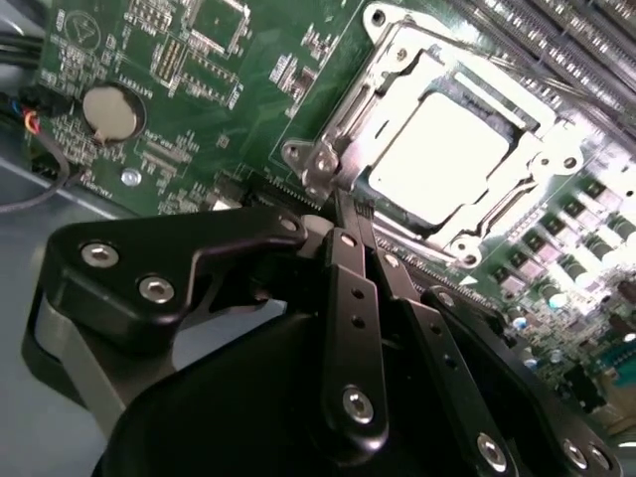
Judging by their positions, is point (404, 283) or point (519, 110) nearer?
point (404, 283)

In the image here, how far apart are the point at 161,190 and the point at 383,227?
0.10 m

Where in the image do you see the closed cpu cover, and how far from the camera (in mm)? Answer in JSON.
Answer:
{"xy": [397, 95], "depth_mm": 137}

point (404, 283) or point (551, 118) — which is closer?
point (404, 283)

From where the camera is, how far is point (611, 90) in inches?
5.44

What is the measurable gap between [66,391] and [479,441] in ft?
0.26

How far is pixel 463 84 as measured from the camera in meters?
0.14

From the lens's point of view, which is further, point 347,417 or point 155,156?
point 155,156

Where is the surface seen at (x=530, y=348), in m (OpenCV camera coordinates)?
(0.114, 0.060, 0.209)

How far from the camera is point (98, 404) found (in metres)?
0.07

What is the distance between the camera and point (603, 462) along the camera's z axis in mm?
77

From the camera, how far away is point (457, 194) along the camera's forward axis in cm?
15.6

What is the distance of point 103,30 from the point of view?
0.14 meters

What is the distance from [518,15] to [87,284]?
14.5 centimetres

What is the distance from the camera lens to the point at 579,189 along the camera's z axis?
16.0cm

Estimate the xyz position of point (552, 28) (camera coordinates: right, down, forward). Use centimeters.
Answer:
(7.8, -6.9, 12.8)

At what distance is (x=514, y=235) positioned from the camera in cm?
17.2

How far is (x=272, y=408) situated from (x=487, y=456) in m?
0.04
